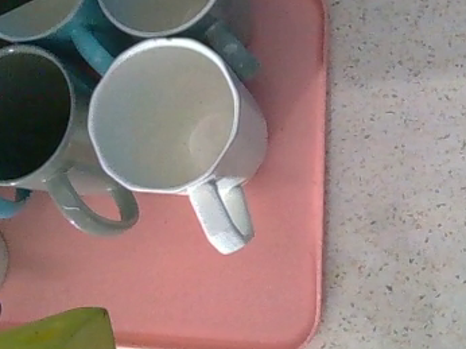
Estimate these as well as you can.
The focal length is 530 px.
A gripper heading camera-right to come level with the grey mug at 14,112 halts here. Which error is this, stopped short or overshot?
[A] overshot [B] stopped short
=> A
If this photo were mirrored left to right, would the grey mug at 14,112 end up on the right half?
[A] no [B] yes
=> B
